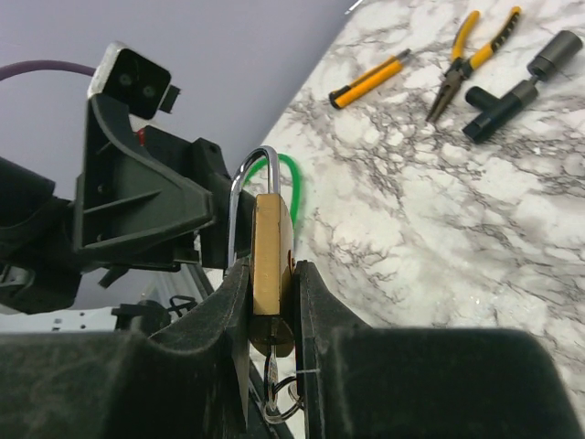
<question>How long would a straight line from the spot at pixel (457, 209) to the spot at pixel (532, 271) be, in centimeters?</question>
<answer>Roughly 9.6 centimeters.</answer>
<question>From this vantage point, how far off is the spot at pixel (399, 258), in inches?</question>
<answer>Estimated at 15.9 inches.</answer>
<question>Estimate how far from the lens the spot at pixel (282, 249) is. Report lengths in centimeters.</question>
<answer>12.4 centimeters or so.</answer>
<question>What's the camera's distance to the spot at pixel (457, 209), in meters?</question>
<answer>I'd estimate 0.381 meters.</answer>
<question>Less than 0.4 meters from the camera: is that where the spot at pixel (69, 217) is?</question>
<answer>yes</answer>
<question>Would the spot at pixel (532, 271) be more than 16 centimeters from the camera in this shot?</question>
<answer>yes</answer>
